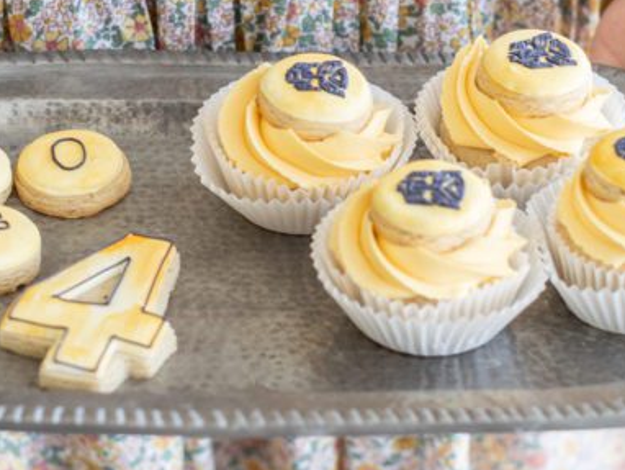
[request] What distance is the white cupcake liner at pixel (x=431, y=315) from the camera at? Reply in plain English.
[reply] I'd say 79.2cm.
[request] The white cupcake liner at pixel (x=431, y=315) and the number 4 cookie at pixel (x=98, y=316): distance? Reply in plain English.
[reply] approx 10.6cm
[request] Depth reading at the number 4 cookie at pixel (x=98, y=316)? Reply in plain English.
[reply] Maybe 78.8cm.
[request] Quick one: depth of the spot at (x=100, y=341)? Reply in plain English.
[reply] Roughly 78.2cm from the viewpoint.
